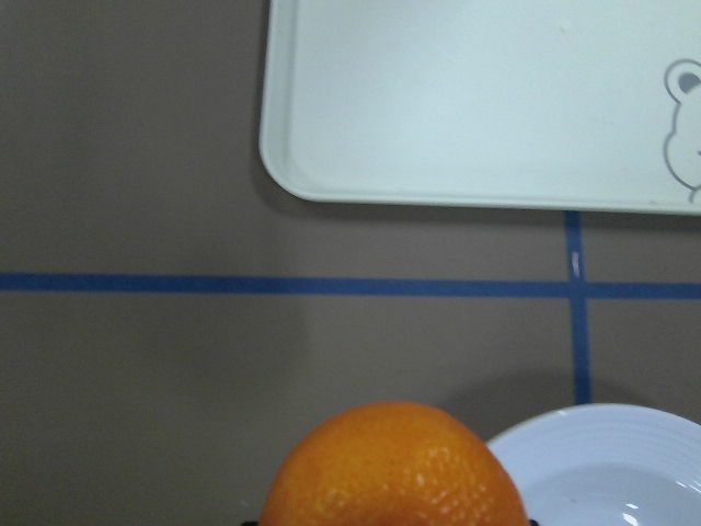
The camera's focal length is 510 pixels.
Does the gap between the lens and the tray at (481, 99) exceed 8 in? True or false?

true

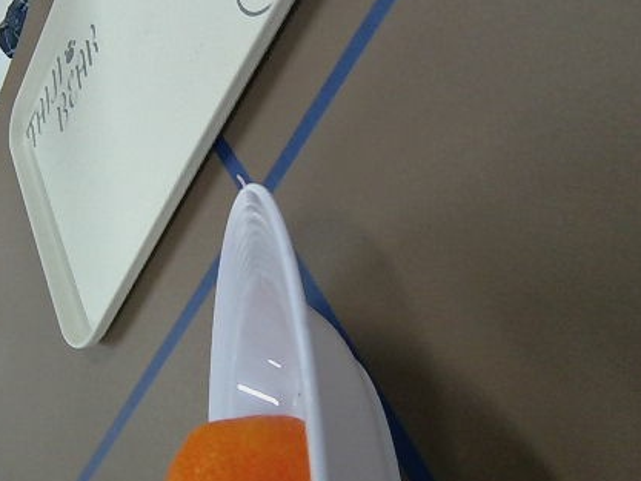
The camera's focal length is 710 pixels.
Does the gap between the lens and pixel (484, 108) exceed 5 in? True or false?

true

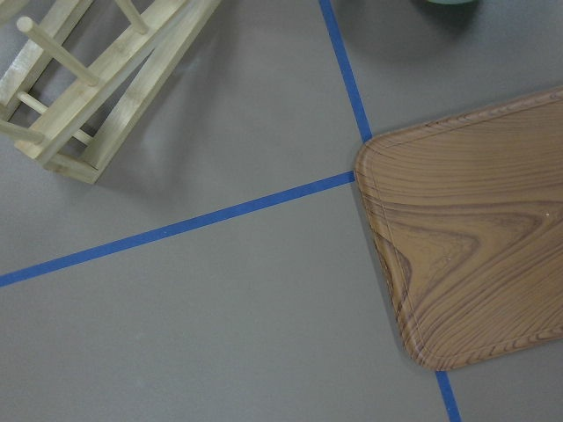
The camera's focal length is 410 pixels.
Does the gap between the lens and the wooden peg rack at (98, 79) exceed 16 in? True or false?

false

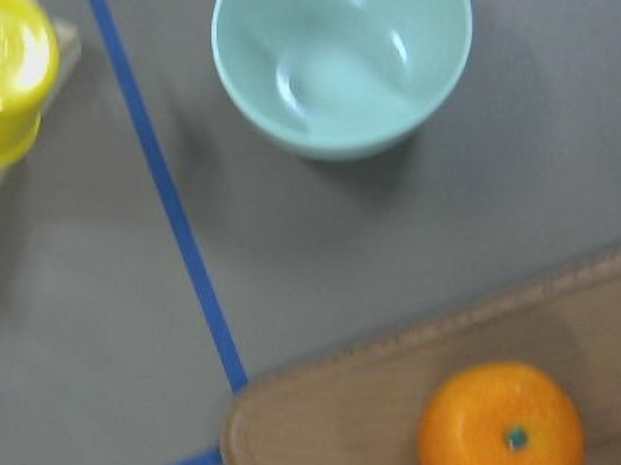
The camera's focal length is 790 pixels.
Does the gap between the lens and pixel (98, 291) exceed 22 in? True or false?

false

